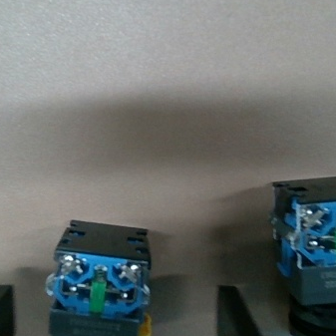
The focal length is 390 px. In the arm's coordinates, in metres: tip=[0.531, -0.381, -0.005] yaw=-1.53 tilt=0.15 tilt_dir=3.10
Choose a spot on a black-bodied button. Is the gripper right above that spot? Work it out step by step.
Black-bodied button: at (99, 291)
Spot straight below the gripper: (115, 297)
Gap right in the image ≈ -0.003 m
Gap up in the image ≈ 0.019 m
Image right, in the arm's axes = (cos(yaw), sin(yaw)) = (cos(-1.53), sin(-1.53)) = (0.041, -0.999)
Image up, in the arm's axes = (-sin(yaw), cos(yaw)) = (0.999, 0.041)
Move = gap right · image right + gap up · image up = -0.003 · (0.041, -0.999) + 0.019 · (0.999, 0.041) = (0.019, 0.004) m
Target = tip + move = (0.531, -0.381) + (0.019, 0.004) = (0.550, -0.377) m
Distance to move = √(0.019² + 0.004²) = 0.019 m
Lined up (within 0.02 m)? 0.019 < 0.02, so yes
